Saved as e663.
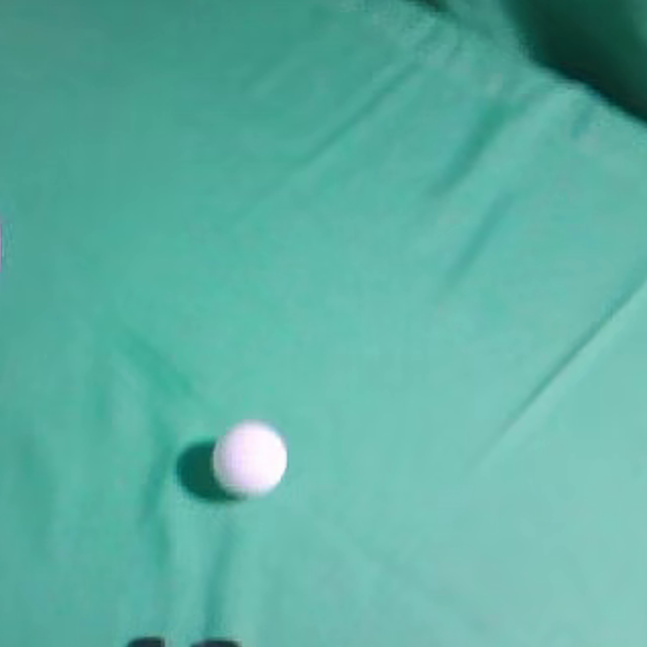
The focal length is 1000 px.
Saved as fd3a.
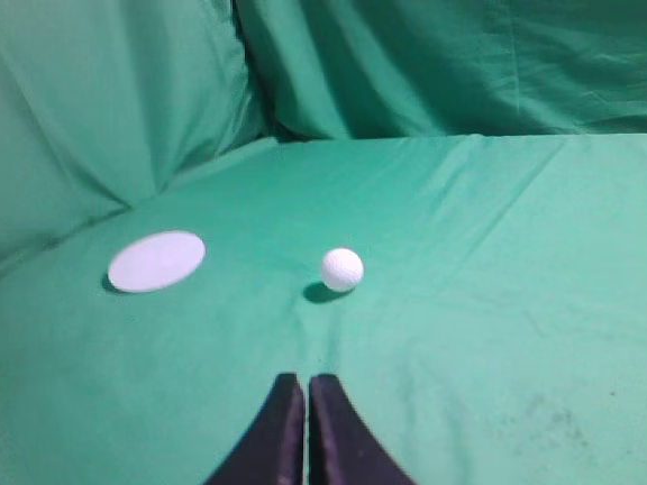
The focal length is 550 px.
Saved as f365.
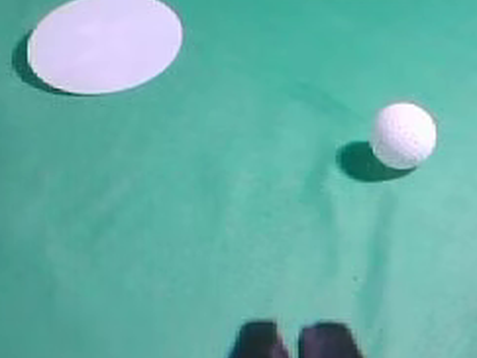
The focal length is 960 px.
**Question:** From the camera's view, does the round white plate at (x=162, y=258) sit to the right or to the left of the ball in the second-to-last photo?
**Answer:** left

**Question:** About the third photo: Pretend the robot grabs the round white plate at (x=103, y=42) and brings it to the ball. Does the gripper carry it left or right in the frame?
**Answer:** right

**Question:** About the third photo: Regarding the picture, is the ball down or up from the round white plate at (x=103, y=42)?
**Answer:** down

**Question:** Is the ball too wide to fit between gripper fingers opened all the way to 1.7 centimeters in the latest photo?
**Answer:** yes

